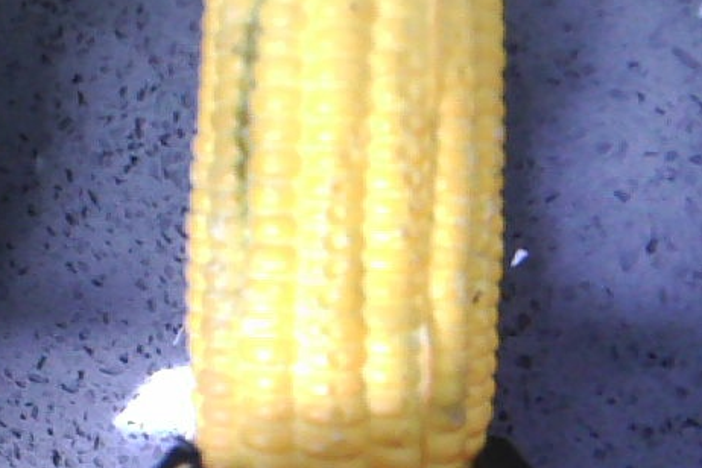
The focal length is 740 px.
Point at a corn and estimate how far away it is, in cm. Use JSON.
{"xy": [344, 275], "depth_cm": 9.7}
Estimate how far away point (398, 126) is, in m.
0.099
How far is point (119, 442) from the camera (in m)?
0.161
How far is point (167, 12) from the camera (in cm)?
15.3
